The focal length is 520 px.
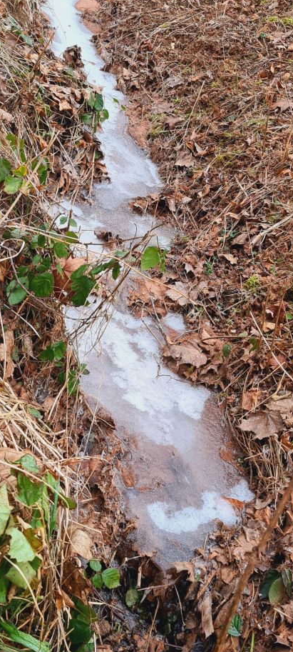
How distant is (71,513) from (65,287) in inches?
44.0

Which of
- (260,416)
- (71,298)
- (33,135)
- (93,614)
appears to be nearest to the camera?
(93,614)

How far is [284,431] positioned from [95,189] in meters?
2.50

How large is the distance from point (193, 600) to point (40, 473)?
1.08 metres

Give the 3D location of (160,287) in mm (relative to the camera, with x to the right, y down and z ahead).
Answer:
(97, -278, 3735)

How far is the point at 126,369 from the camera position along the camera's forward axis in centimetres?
310

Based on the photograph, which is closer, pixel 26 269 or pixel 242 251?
pixel 26 269

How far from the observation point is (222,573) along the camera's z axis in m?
2.39

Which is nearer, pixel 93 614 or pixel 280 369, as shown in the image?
pixel 93 614

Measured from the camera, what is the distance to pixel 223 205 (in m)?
4.17

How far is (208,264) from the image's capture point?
3.82m

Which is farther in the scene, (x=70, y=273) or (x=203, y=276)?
(x=203, y=276)

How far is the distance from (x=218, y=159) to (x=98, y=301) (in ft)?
6.54

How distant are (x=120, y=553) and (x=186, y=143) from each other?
12.0 feet

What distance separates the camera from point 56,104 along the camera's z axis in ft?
13.5

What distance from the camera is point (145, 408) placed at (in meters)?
2.97

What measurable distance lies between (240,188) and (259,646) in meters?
3.13

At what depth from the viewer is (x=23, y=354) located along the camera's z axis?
2.58 m

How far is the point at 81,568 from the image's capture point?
7.01ft

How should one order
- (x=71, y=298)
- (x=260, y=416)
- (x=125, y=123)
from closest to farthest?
(x=71, y=298)
(x=260, y=416)
(x=125, y=123)

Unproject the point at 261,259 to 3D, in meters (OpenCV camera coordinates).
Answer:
(0.81, -0.47, 3.68)

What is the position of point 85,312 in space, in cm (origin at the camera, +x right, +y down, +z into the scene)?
(-37, -8, 312)

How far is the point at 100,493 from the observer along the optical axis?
98.4 inches
